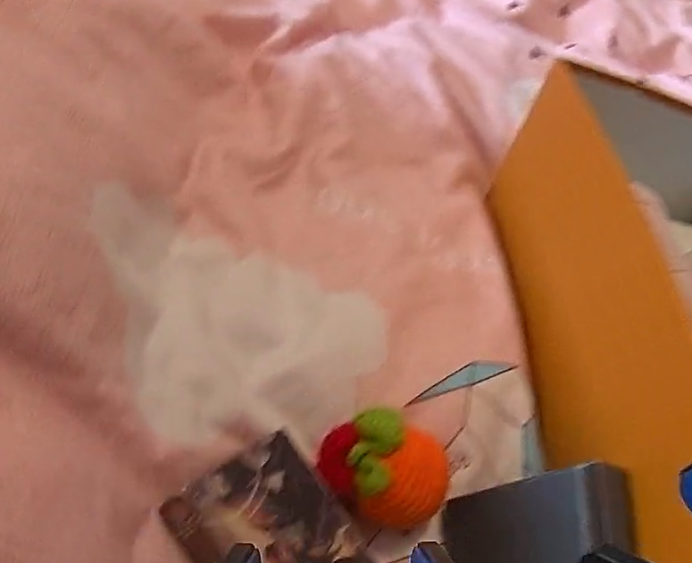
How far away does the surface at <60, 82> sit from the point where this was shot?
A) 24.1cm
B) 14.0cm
A

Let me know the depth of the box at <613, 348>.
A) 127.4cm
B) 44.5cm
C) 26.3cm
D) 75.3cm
C

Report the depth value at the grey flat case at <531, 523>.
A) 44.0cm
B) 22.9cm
B

